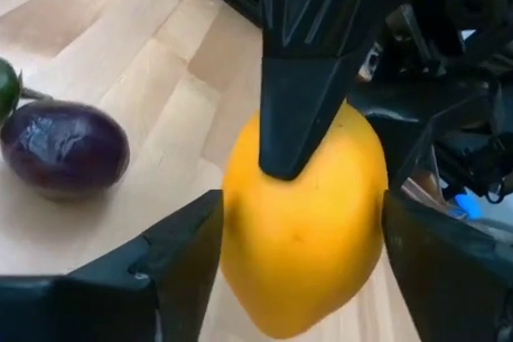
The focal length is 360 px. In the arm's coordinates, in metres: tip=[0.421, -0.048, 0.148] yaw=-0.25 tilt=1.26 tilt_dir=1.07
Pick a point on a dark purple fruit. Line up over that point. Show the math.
Dark purple fruit: at (65, 148)
Going straight down, the gripper lands: below the image
Error right in the image: about -0.065 m
Error up in the image: about 0.071 m
Image right, in the arm's axes = (cos(yaw), sin(yaw)) = (cos(-0.25), sin(-0.25)) = (0.969, -0.247)
Image up, in the arm's axes = (-sin(yaw), cos(yaw)) = (0.247, 0.969)
Move = error right * image right + error up * image up = -0.065 * (0.969, -0.247) + 0.071 * (0.247, 0.969) = (-0.045, 0.085) m
New position = tip + move = (0.421, -0.048) + (-0.045, 0.085) = (0.376, 0.037) m
Length of the move = sqrt((-0.045)^2 + 0.085^2) = 0.096 m
Lined up already (within 0.02 m)? 0.096 >= 0.02, so no
